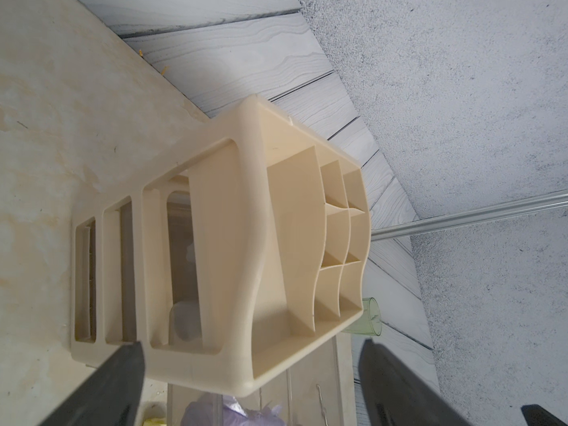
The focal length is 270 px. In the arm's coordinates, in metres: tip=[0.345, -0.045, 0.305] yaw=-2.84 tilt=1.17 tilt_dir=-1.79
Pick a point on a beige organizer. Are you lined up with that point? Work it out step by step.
Beige organizer: pixel (236, 225)
Going straight down, the gripper lands at: (17, 344)
Gap right in the image: about 0.030 m
Gap up in the image: about 0.061 m
Image right, in the arm's axes = (cos(yaw), sin(yaw)) = (cos(-2.84), sin(-2.84)) = (-0.955, -0.297)
Image up, in the arm's axes = (-sin(yaw), cos(yaw)) = (0.297, -0.955)
Move = gap right * image right + gap up * image up = 0.030 * (-0.955, -0.297) + 0.061 * (0.297, -0.955) = (-0.011, -0.067) m
Target = tip + move = (0.345, -0.045) + (-0.011, -0.067) = (0.334, -0.112) m
Length of the move = sqrt((-0.011)^2 + (-0.067)^2) = 0.068 m
Lined up (within 0.02 m)? 0.068 >= 0.02, so no
